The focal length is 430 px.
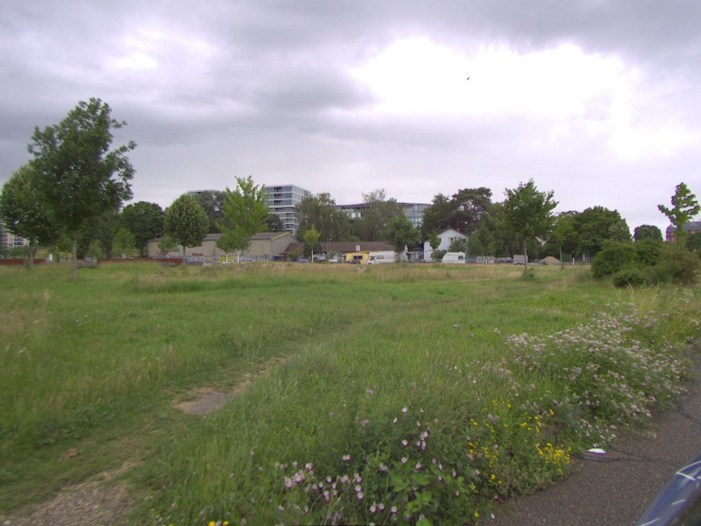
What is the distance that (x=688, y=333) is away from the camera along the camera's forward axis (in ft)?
23.4

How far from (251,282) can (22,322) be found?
40.7 feet

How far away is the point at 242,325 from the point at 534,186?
802 inches

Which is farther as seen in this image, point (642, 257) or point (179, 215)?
point (179, 215)

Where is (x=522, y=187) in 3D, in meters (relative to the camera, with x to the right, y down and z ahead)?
(9.29, -3.89, 23.64)

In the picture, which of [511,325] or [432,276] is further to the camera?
[432,276]

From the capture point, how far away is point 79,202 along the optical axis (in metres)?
21.1

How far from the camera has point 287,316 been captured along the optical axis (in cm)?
917

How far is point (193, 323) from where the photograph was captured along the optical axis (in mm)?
8330

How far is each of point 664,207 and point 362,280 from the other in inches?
740

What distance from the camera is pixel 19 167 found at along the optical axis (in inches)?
1220

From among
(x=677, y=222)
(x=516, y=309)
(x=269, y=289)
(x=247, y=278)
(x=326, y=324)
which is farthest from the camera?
(x=677, y=222)

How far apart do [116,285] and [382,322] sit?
1614 cm

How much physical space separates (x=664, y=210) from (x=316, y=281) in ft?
69.0

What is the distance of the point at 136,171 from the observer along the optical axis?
2412 cm

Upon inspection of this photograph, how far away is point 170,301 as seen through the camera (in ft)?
42.6

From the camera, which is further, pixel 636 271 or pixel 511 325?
pixel 636 271

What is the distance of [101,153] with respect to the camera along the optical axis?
70.4ft

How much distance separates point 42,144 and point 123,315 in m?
16.0

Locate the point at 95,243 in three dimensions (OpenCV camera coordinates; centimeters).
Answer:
(-4415, -317, 7437)

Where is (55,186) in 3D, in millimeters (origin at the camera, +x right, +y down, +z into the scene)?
(-14948, -3737, 21703)

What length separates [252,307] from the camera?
1040cm

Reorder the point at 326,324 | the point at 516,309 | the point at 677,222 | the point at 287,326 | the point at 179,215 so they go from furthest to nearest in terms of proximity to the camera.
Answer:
1. the point at 179,215
2. the point at 677,222
3. the point at 516,309
4. the point at 326,324
5. the point at 287,326
